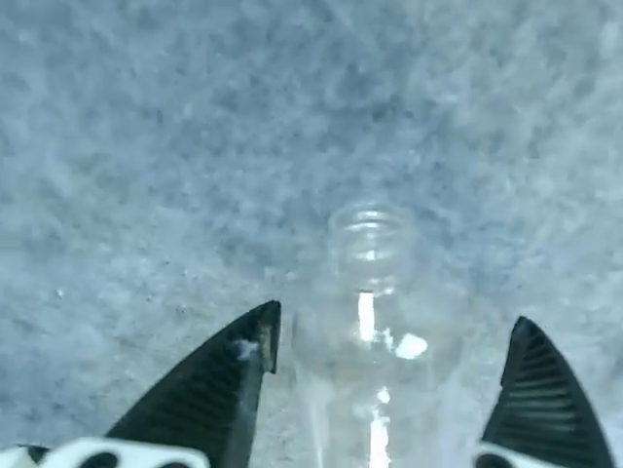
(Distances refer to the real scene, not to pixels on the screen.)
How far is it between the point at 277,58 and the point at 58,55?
52mm

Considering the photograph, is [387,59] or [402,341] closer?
[387,59]

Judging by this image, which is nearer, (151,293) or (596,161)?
(596,161)

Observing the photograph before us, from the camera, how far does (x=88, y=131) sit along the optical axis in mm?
111

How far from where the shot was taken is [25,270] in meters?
0.133

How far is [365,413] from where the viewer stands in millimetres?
142

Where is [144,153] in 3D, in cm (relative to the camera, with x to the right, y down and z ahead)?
(-4.5, -2.1, 11.2)

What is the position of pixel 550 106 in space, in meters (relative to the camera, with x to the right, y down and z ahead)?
(0.051, -0.029, 0.099)

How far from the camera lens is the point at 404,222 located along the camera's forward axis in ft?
0.377

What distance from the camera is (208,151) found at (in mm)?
110

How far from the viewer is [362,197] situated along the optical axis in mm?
113

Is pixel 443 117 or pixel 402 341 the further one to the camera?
pixel 402 341

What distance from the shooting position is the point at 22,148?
0.114 metres

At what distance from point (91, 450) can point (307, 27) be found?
0.089m

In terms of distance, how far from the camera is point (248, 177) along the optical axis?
11.3 cm

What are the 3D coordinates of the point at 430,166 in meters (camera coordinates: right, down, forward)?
(0.026, -0.017, 0.107)

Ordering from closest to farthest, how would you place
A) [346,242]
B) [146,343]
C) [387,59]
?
[387,59] → [346,242] → [146,343]

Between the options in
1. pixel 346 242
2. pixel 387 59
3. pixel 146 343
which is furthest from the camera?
pixel 146 343

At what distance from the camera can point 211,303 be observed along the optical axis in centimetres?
13.3

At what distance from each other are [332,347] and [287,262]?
0.096ft

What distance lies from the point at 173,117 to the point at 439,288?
0.273 ft

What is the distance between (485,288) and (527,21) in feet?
0.218

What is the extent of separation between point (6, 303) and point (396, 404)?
128 millimetres
